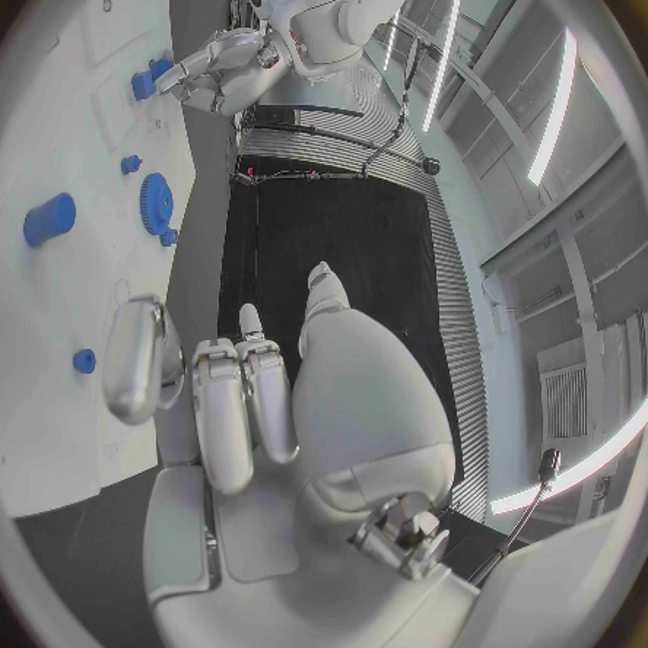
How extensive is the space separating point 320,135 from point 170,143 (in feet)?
2.716

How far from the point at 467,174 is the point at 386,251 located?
2.365m

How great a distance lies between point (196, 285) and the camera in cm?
34.7

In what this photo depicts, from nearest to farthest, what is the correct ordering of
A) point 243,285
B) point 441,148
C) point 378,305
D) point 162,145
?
1. point 162,145
2. point 243,285
3. point 378,305
4. point 441,148

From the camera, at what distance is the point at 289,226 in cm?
92.4

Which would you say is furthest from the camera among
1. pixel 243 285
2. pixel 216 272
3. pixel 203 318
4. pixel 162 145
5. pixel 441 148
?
pixel 441 148

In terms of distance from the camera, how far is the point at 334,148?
3.502 ft

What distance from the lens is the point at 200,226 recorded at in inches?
13.71

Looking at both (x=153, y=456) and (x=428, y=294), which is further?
(x=428, y=294)

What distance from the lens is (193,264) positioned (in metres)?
0.326

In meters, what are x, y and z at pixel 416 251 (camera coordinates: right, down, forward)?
(0.629, -0.386, 1.218)

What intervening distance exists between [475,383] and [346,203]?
1.447 meters

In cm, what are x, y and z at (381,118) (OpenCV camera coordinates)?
(64.9, -176.6, 163.7)

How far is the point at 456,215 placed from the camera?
1.678 metres

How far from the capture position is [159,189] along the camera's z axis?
15.7 cm

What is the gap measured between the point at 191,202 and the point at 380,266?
98.4 cm

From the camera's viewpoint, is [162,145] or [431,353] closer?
[162,145]

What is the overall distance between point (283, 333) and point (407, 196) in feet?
3.864

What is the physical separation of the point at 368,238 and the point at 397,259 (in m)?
0.220

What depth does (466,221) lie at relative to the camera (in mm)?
1727

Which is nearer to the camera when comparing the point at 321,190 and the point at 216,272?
the point at 216,272

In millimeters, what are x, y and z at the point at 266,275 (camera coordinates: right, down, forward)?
(-262, -179, 863)

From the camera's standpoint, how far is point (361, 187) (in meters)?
1.108
